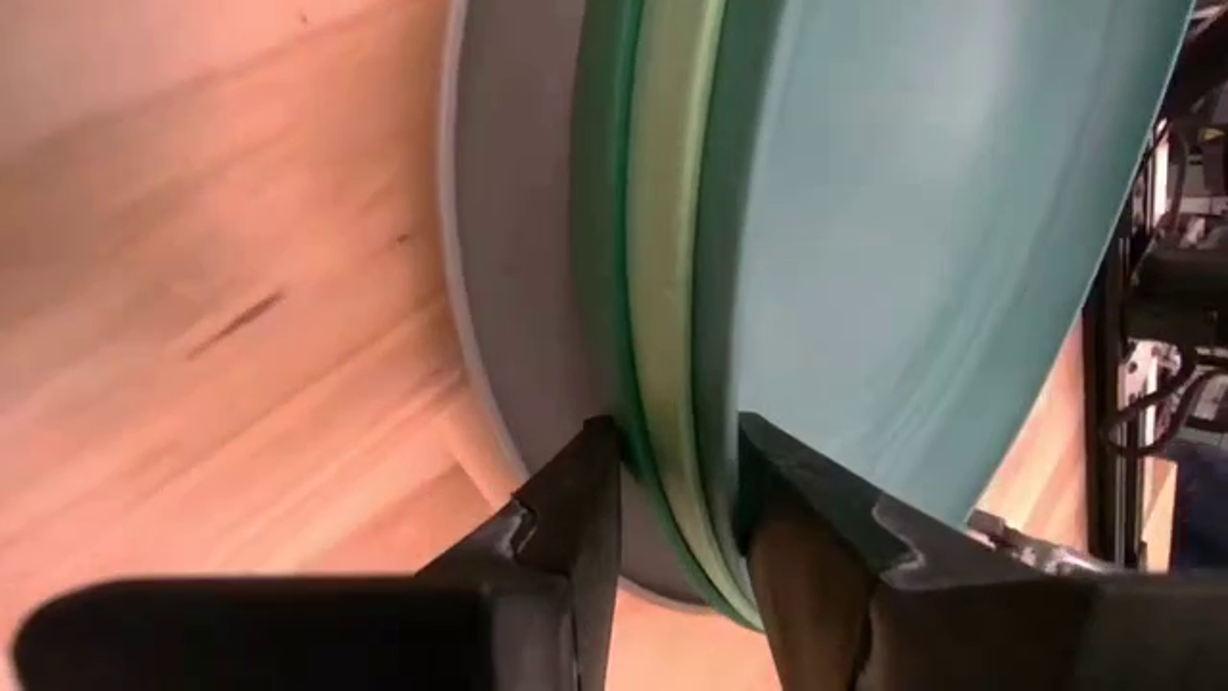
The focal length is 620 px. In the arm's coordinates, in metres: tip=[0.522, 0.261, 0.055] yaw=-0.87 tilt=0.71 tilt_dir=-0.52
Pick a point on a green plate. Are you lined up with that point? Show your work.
Green plate: pixel (662, 288)
Going straight down, the gripper lands at: (526, 400)
Offset right in the picture ~ -0.015 m, ignoring height (the point only appears right of the landing spot because of the viewpoint)
Offset up in the picture ~ 0.029 m
Picture right, in the arm's axes = (cos(yaw), sin(yaw)) = (cos(-0.87), sin(-0.87)) = (0.645, -0.764)
Picture up, in the arm's axes = (-sin(yaw), cos(yaw)) = (0.764, 0.645)
Move = offset right * picture right + offset up * picture up = -0.015 * (0.645, -0.764) + 0.029 * (0.764, 0.645) = (0.012, 0.030) m
Goal = tip + move = (0.522, 0.261) + (0.012, 0.030) = (0.534, 0.291) m
Length of the move = sqrt(0.012**2 + 0.030**2) = 0.032 m
Lined up (within 0.02 m)? 0.032 >= 0.02, so no
